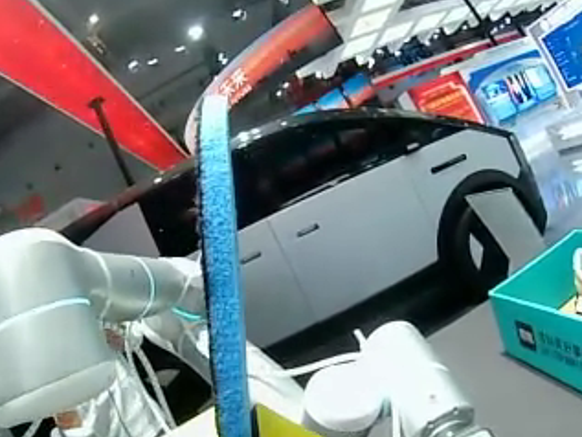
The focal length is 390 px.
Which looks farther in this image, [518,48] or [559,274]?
[518,48]

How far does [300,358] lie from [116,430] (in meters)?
1.736

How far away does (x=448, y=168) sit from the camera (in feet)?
9.027

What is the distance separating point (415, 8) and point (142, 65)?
5.508 meters

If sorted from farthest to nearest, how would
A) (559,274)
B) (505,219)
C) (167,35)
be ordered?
1. (167,35)
2. (505,219)
3. (559,274)

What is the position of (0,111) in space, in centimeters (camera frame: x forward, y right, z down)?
(519.2, -487.4, -206.0)

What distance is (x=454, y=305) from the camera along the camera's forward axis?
271.1 centimetres

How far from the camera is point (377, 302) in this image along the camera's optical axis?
8.790 ft

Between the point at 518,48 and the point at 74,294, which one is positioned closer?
the point at 74,294

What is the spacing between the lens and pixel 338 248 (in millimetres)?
2658

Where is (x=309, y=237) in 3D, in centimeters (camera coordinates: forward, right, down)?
(264.2, 12.4, 12.8)

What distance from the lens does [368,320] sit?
2.669m

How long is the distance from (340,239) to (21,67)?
17.524 feet

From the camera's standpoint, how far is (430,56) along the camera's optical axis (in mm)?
7258

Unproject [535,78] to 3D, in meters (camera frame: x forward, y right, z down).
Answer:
(6.321, 4.920, -2.915)

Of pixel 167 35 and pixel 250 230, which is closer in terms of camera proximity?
pixel 250 230

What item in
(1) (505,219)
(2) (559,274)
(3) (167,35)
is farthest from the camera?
(3) (167,35)

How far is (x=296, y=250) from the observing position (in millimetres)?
2632

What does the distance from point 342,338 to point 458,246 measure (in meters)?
1.058

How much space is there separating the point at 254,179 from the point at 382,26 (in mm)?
5901

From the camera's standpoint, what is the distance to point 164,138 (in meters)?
6.913

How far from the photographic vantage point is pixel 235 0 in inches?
240.41

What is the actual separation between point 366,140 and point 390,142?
7.04 inches
